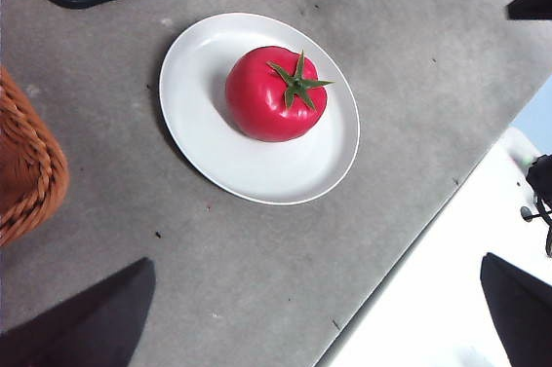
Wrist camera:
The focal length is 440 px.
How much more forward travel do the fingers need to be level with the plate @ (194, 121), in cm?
24.9 cm.

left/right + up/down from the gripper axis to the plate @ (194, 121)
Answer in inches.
4.1 in to the left, 1.0 in down.

